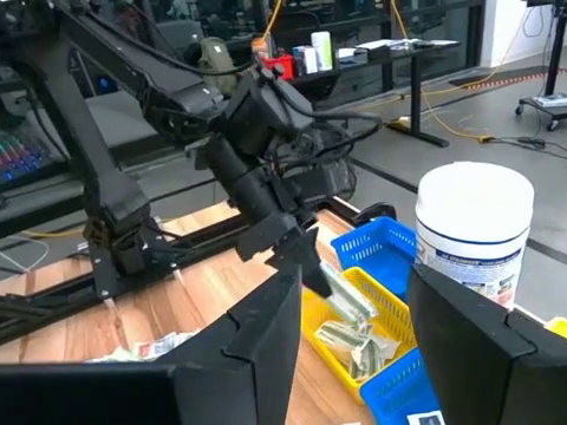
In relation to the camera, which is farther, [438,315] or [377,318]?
[377,318]

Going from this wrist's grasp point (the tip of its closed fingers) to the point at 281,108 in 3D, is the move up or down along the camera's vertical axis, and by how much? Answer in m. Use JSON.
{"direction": "up", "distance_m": 0.117}

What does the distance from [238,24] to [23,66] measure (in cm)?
328.8

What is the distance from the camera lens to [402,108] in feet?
12.401

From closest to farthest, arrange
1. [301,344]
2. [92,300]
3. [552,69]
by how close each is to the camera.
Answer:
[301,344] → [92,300] → [552,69]

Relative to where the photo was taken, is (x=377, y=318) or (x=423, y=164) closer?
(x=377, y=318)

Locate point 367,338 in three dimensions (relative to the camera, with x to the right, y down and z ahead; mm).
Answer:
(98, 146, 433)

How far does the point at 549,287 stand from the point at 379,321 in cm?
150.8

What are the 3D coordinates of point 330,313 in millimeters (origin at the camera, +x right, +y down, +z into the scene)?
(62, 133, 498)

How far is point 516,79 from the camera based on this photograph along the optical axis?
417.5 cm

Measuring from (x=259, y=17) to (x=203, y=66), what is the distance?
0.793 m

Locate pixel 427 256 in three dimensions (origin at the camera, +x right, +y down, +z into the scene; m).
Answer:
(0.144, 0.044, 0.369)

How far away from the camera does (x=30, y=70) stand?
0.484 metres

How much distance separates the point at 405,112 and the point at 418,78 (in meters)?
0.674

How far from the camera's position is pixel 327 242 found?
669 mm

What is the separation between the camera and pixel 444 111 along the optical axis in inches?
144.10

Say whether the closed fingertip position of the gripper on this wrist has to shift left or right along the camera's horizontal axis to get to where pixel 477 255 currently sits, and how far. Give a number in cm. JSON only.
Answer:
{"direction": "right", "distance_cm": 15.3}

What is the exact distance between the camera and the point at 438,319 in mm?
80

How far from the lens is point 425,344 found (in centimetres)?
8.8

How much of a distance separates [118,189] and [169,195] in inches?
92.06

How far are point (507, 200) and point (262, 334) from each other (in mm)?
325

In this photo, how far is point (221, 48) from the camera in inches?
117.61

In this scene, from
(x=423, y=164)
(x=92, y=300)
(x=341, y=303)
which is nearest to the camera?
(x=341, y=303)

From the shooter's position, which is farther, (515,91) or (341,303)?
(515,91)

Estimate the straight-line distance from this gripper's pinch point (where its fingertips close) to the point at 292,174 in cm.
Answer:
30.3

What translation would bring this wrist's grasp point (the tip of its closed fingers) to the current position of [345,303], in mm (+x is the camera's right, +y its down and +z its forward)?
(45, 80, 299)

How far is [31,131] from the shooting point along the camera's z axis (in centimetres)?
123.6
